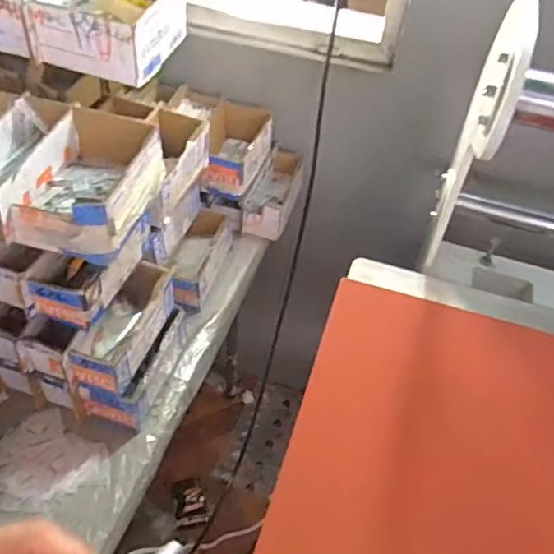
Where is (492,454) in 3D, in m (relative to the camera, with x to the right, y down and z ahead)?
(0.222, 0.183, 0.574)

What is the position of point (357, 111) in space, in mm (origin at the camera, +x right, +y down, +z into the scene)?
(136, -278, 934)

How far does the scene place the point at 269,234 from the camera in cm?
97.1

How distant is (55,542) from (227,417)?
138.9cm

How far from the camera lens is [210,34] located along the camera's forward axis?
0.936 metres

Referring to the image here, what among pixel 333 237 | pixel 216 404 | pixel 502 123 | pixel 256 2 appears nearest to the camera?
pixel 502 123

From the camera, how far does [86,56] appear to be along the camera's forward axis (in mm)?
658

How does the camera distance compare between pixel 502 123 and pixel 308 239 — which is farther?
pixel 308 239

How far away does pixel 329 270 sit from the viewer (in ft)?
3.614

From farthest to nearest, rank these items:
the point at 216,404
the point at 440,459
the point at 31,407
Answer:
1. the point at 216,404
2. the point at 31,407
3. the point at 440,459

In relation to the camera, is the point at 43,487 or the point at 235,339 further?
the point at 235,339

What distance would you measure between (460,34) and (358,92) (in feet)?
0.567

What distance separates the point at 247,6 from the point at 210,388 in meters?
1.037

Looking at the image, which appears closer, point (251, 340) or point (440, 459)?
point (440, 459)

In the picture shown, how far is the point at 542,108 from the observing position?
50.6 cm

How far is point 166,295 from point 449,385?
0.365 meters

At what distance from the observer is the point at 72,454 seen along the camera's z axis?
700 mm

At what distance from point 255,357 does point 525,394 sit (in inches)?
34.57

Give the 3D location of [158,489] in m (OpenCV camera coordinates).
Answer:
(-0.303, 0.542, 1.420)

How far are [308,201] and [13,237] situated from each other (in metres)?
0.576

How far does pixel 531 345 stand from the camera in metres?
0.683

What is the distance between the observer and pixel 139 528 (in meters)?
1.366

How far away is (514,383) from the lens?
25.06 inches
